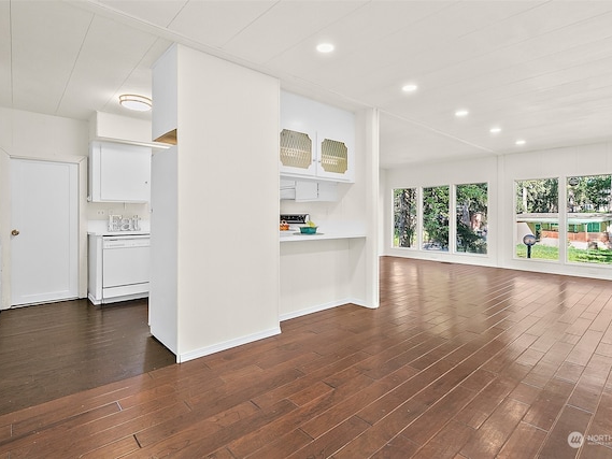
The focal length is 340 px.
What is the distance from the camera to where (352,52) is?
3.02 metres

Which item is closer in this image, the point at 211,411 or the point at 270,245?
the point at 211,411

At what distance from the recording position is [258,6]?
2357 mm

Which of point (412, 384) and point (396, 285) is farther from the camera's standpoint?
point (396, 285)

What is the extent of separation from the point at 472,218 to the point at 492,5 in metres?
7.28

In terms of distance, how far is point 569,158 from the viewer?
7233 mm

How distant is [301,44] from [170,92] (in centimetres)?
119

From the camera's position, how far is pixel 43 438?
187 cm

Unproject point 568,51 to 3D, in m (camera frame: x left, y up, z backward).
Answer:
(-2.32, 1.58, -3.03)

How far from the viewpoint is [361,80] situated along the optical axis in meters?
3.63

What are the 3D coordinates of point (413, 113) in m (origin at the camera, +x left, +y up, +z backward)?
(-1.53, 1.66, -4.87)

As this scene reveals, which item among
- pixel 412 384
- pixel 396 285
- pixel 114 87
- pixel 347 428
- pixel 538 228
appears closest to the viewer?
pixel 347 428

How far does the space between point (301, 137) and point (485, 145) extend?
195 inches

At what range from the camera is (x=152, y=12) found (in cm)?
241

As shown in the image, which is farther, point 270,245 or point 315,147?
point 315,147

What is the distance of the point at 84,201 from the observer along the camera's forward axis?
16.6 feet

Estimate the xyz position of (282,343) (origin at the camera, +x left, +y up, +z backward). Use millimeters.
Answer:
(229, -1097, -3280)

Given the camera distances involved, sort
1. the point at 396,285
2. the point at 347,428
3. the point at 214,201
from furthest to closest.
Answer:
the point at 396,285 > the point at 214,201 > the point at 347,428

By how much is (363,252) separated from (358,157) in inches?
50.6

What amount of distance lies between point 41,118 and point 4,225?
5.09 feet

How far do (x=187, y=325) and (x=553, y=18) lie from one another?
372cm

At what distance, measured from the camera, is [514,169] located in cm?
800

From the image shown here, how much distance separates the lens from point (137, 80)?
143 inches
